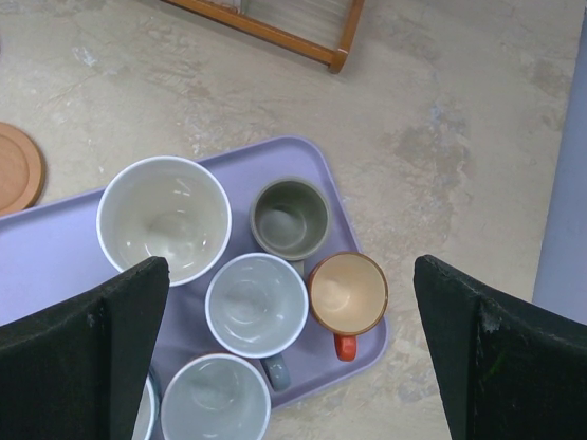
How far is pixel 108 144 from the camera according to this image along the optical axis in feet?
1.195

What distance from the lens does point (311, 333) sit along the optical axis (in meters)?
0.366

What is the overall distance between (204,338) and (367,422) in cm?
16.2

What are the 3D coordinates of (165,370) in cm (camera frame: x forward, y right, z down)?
(33.7, -10.4, 12.3)

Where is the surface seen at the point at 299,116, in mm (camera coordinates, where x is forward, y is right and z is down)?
(405, 6, -100)

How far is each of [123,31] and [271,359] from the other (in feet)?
1.064

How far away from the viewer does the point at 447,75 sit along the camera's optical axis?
1.474 feet

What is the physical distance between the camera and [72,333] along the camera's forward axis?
0.281 ft

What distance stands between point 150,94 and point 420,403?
0.376m

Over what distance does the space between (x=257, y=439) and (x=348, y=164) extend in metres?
0.253

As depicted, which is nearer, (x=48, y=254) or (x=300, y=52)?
(x=48, y=254)

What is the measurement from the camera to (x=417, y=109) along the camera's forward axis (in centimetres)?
43.4

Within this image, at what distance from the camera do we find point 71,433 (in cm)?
8.5

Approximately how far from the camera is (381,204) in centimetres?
40.5

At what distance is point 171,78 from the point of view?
38.7 centimetres

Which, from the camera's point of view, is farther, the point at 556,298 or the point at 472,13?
the point at 472,13

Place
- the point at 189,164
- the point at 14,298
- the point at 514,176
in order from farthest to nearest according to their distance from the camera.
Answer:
the point at 514,176
the point at 14,298
the point at 189,164

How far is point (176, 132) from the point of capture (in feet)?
1.241

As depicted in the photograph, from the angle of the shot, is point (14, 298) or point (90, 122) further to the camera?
point (90, 122)

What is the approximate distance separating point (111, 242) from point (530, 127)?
44.3cm

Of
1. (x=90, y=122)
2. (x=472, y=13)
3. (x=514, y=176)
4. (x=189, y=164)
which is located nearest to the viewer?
(x=189, y=164)

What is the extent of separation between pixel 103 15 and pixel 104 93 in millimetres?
79

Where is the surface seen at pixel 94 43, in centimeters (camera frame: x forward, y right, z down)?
(37.8, -18.3, -16.2)
